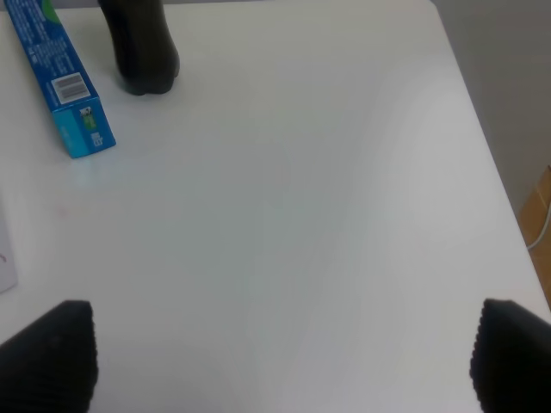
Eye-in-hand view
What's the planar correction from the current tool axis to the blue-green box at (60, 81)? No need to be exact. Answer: Left by 19 centimeters; up by 0 centimeters
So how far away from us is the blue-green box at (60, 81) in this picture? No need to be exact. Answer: 45 centimeters
